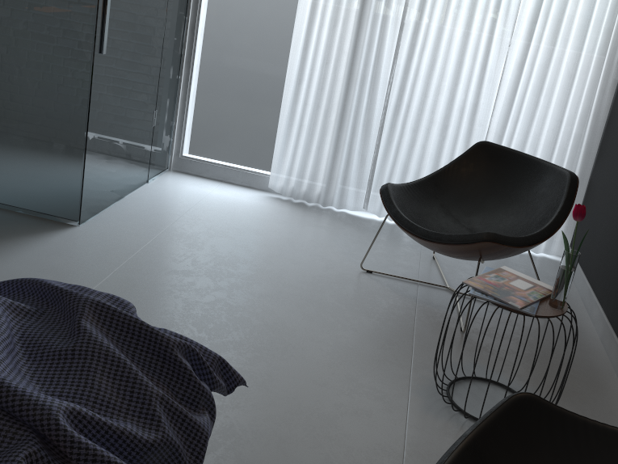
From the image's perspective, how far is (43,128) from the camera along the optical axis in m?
3.34

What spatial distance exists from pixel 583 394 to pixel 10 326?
2186 mm

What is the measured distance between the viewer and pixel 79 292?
153 centimetres

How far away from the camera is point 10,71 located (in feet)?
10.8

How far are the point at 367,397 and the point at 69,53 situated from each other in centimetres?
201

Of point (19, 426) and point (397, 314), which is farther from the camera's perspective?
point (397, 314)

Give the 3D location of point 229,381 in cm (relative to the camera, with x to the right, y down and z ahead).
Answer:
(-18, 34, 164)

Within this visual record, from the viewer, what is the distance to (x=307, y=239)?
151 inches

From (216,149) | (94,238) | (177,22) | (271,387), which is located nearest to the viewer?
(271,387)

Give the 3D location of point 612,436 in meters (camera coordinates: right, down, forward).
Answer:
(0.72, 0.48, 1.70)

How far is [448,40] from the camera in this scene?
3960 millimetres

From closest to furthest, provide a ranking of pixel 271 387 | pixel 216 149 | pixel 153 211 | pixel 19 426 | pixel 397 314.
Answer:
pixel 19 426 < pixel 271 387 < pixel 397 314 < pixel 153 211 < pixel 216 149

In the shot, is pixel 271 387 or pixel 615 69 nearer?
pixel 271 387

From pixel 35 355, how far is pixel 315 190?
10.3 ft

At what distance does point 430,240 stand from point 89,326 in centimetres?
196

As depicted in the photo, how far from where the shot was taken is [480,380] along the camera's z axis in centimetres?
272

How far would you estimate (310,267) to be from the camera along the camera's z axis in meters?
3.47

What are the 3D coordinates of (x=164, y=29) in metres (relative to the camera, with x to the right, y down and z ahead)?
(-0.81, -1.13, 3.94)

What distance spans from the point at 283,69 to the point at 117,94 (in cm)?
116

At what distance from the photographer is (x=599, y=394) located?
2.78m

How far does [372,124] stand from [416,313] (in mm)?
1427

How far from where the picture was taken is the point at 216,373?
5.26ft

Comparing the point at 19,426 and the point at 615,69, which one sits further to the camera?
the point at 615,69
